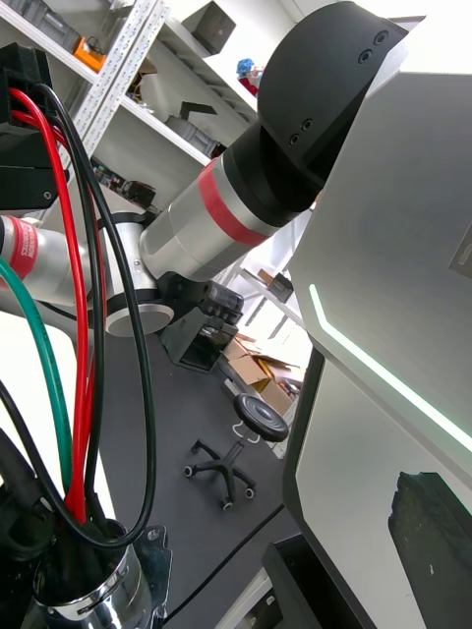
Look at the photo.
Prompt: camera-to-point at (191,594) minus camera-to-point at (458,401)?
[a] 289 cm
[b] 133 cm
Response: b

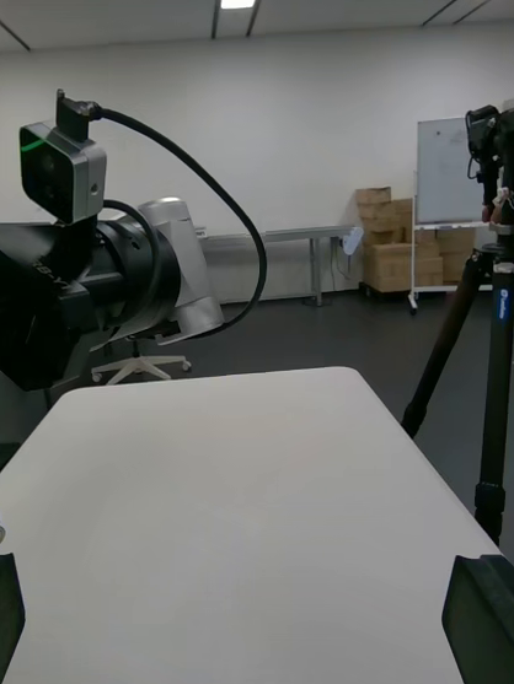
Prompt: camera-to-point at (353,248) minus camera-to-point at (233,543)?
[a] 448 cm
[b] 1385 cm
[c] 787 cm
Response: a

